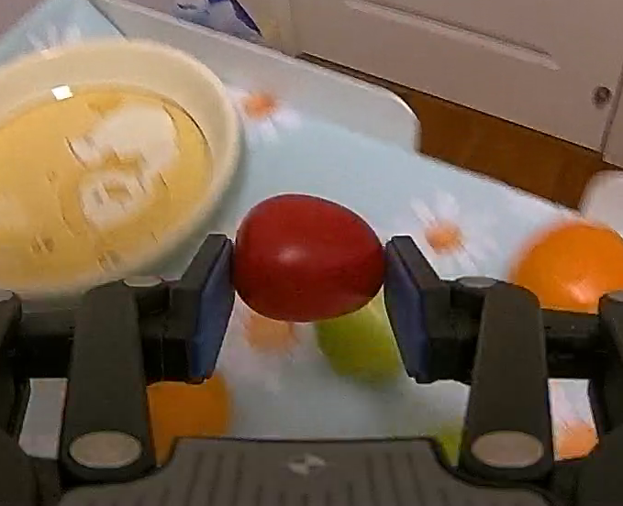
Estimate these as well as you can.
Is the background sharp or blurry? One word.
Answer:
Blurry
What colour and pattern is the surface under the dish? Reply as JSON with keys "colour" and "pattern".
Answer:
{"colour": "light blue", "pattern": "flowers"}
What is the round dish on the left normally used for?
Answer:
It is normally used for holding or serving food.
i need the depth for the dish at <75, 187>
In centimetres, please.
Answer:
About 38.3 centimeters.
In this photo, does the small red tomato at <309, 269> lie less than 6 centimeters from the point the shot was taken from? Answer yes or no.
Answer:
No.
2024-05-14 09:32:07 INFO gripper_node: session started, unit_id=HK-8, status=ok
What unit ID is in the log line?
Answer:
The unit ID in the log line is HK-8.
